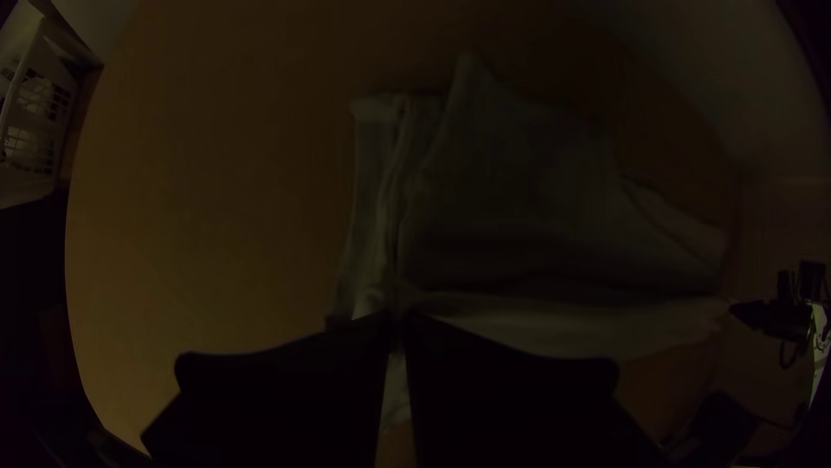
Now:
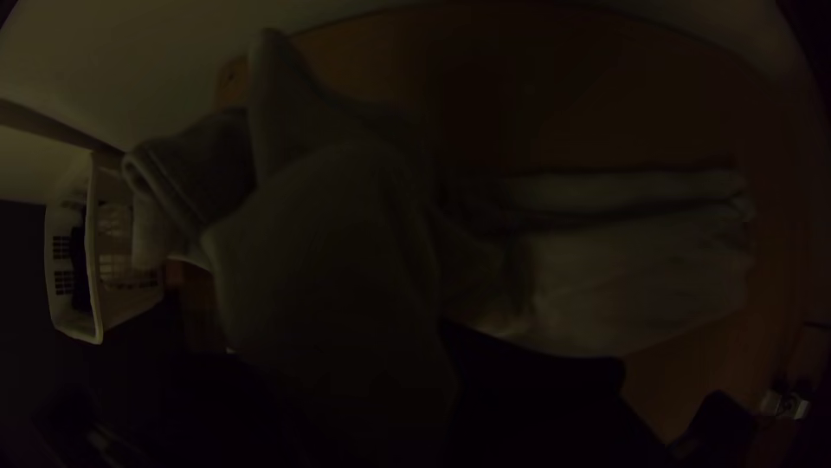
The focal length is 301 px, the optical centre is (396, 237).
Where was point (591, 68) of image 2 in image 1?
[542, 44]
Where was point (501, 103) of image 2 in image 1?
[423, 35]
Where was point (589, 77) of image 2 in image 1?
[536, 50]
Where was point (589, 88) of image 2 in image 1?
[531, 58]
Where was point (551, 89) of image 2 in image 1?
[487, 42]
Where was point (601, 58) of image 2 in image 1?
[558, 41]
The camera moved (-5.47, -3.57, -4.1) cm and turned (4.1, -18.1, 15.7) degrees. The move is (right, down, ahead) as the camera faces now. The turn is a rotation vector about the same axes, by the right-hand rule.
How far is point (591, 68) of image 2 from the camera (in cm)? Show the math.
In image 1: (542, 44)
Lens distortion: too large to triangulate
Depth: about 23.1 cm
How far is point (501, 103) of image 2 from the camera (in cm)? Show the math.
In image 1: (423, 35)
Lens distortion: too large to triangulate
Depth: about 24.6 cm
